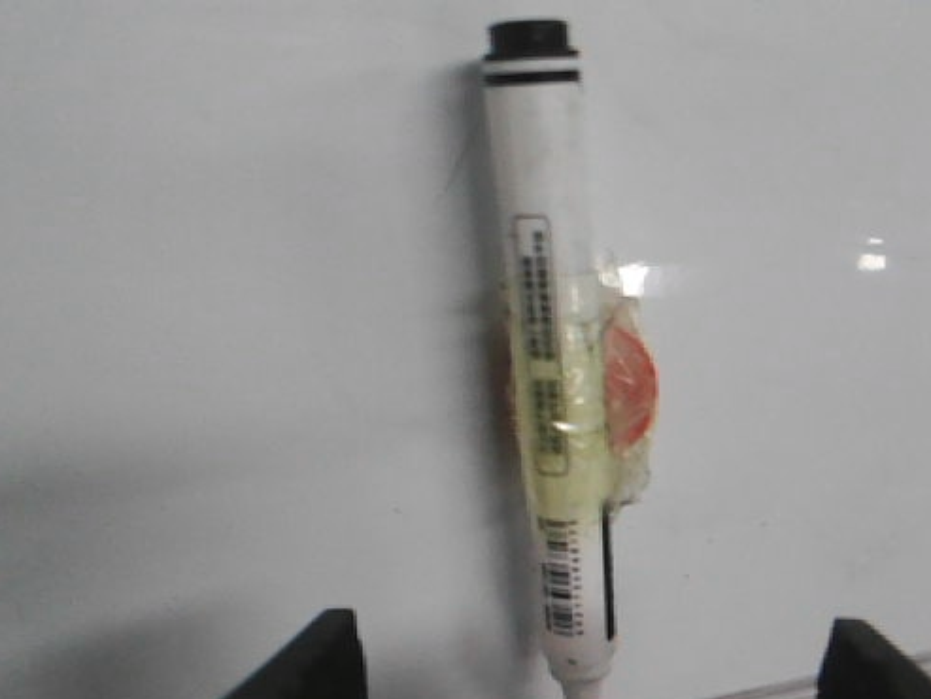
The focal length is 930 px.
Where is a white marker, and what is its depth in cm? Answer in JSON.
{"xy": [533, 80], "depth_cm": 14.2}
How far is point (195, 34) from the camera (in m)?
0.141
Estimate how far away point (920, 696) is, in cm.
9.3
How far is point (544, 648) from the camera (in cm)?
17.9
